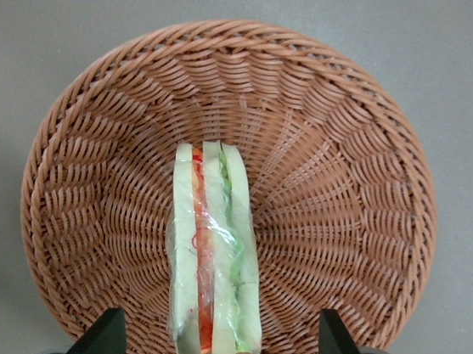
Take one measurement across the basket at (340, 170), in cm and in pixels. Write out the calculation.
Real span ≈ 28.6 cm
Opposite edges: (21, 213), (436, 213)
Span in the image = 436 - 21 = 415 px
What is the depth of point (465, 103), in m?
0.251
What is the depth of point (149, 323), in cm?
29.5
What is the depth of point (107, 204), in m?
0.274
